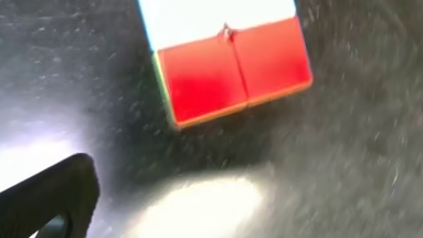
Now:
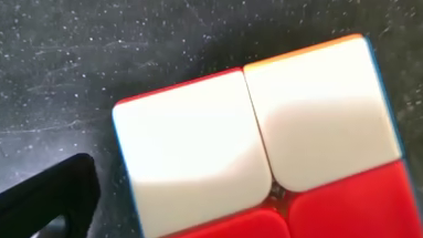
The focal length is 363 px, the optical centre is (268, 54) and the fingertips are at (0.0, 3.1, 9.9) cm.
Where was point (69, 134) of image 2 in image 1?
[72, 22]
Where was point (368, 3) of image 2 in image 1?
out of view
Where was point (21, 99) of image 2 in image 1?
out of view
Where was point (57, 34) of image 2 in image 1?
out of view
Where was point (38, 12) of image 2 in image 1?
out of view
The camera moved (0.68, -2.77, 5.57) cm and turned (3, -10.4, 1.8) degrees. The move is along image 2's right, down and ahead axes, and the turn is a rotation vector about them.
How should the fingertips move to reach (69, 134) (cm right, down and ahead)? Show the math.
In image 1: (72, 22)
Lens distortion: small
With the camera's turn undone = (72, 22) rotated by (-3, 10.4, -1.8) degrees = (150, 48)
Shift in y = 48 - 134 = -86 px
Pixels from centre = 48 - 54 = -6 px
Depth = (focal length · move down - pixels from centre · move ahead) / shift = (363 · (-2.77) - (-6) · 5.57) / (-86) = (-1005.51 - (-33.42)) / (-86) = -972.09 / (-86) = 11.3 cm
Right of the camera = (x - centre x) · depth / focal length = (69 - 268) · 11.3 / 363 = -6.2 cm
Down from the camera = (y - centre y) · depth / focal length = (134 - 54) · 11.3 / 363 = 2.5 cm
Offset = (right, down, depth) - fingertips = (-6.2, 2.5, 11.3) - (0.0, 3.1, 9.9) = (-6.2, -0.6, 1.4) cm
Would closing now pinch that exact spot? no
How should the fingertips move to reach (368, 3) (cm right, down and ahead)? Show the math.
In image 1: out of view, so can't triangulate
Estimated depth ≈ 12.6 cm
Right of the camera = (x - centre x) · depth / focal length = (368 - 268) · 12.6 / 363 = 3.5 cm
Down from the camera = (y - centre y) · depth / focal length = (3 - 54) · 12.6 / 363 = -1.8 cm
Offset = (right, down, depth) - fingertips = (3.5, -1.8, 12.6) - (0.0, 3.1, 9.9) = (3.5, -4.9, 2.7) cm
Would closing now pinch that exact spot? no
